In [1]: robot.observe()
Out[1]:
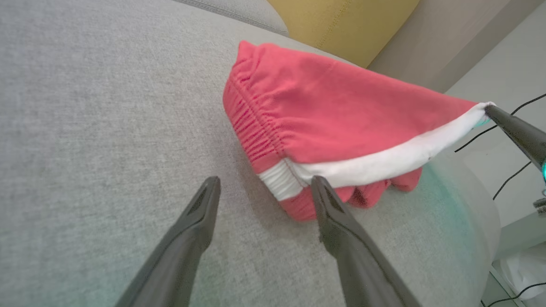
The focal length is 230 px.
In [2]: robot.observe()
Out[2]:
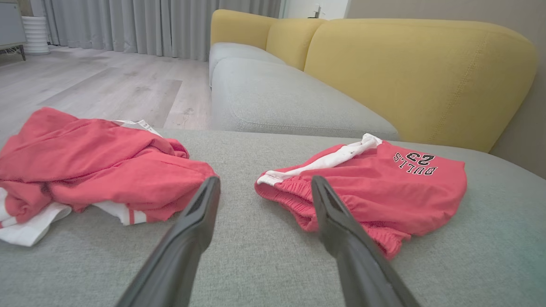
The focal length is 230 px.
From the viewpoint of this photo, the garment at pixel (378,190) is 23.9 centimetres away.
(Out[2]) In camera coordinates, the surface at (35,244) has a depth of 16.1 centimetres.
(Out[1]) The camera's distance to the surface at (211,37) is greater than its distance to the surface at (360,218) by 6.6 centimetres.
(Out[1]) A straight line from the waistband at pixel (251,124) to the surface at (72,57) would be 11.5 centimetres long.
